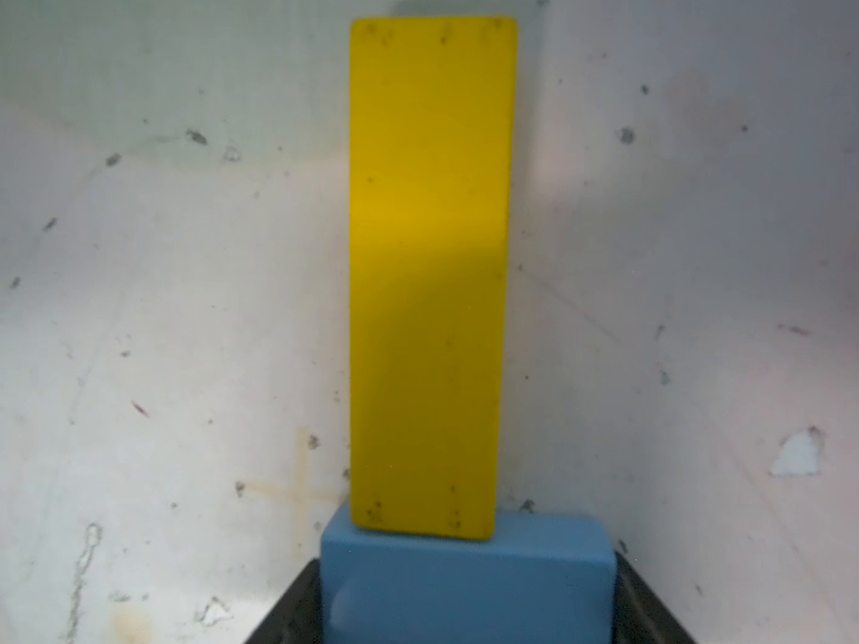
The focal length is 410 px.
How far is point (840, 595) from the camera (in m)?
0.090
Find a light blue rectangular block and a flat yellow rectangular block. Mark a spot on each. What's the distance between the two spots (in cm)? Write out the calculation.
Light blue rectangular block: pixel (463, 616), depth ≈ 8.0 cm
Flat yellow rectangular block: pixel (432, 275), depth ≈ 7.5 cm
Difference across the image ≈ 6.2 cm
Depth difference = 8.0 - 7.5 = 0.5 cm
Distance = sqrt(difference across the image^2 + depth difference^2) = sqrt(6.2^2 + 0.5^2) = 6.2 cm
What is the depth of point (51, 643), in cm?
11.4
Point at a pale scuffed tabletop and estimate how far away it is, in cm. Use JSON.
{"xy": [115, 275], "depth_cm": 9.8}
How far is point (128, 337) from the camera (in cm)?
10.0
